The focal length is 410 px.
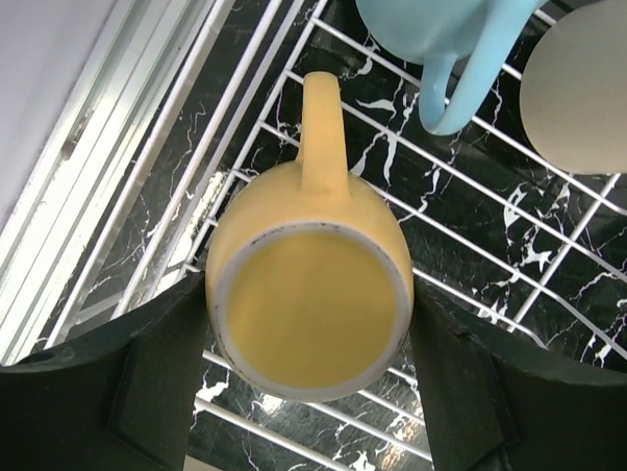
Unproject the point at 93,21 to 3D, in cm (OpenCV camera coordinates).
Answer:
(-13.6, -13.3, 25.0)

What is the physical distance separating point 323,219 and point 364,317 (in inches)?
1.21

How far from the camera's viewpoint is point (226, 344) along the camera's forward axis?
116mm

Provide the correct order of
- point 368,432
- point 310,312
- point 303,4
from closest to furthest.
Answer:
1. point 310,312
2. point 303,4
3. point 368,432

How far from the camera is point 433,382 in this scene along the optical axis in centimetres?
11.6

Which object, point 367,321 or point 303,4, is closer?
point 367,321

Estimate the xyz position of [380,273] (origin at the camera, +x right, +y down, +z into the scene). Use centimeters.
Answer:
(1.8, 1.0, 11.2)

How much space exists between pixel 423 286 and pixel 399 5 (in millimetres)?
112

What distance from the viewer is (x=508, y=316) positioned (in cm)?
27.0

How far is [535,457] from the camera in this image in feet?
0.216

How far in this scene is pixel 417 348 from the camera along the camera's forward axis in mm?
134

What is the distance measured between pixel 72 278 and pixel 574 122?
28.7cm

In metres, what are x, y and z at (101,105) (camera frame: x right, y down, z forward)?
(-0.141, -0.086, 0.269)

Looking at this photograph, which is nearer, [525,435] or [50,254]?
[525,435]

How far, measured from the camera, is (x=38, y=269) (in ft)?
0.821

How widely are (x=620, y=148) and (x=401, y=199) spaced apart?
111mm

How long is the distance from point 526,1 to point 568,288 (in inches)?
8.28

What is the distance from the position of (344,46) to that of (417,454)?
277mm

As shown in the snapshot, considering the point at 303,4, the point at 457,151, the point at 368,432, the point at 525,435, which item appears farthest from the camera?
the point at 368,432

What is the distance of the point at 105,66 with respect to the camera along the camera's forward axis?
0.870 ft

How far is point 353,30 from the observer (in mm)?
228

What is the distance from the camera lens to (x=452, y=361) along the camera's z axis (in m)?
0.100

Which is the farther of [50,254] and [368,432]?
[368,432]
